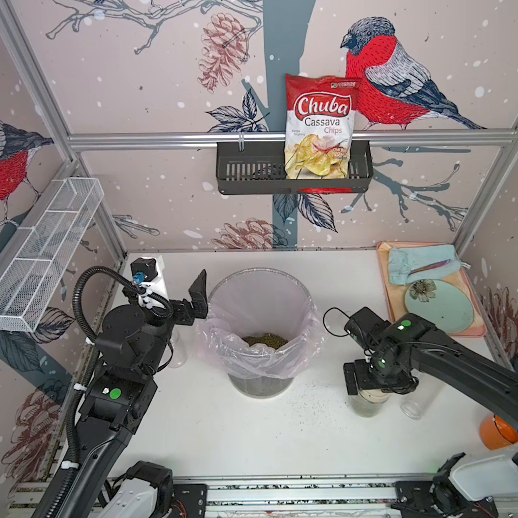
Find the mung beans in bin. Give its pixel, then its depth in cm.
(271, 340), 99.0 cm
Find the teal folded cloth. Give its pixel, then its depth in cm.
(409, 264), 118.7 cm
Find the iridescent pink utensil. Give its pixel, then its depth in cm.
(416, 270), 116.7 cm
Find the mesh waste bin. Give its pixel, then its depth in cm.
(258, 387), 84.7 cm
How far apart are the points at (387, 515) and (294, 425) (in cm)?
26.2
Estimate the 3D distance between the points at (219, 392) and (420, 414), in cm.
49.7
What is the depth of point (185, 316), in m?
0.608
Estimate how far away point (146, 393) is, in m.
0.506
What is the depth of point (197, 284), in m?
0.616
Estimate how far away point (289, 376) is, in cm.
75.7
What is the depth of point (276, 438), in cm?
83.9
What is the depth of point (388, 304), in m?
1.081
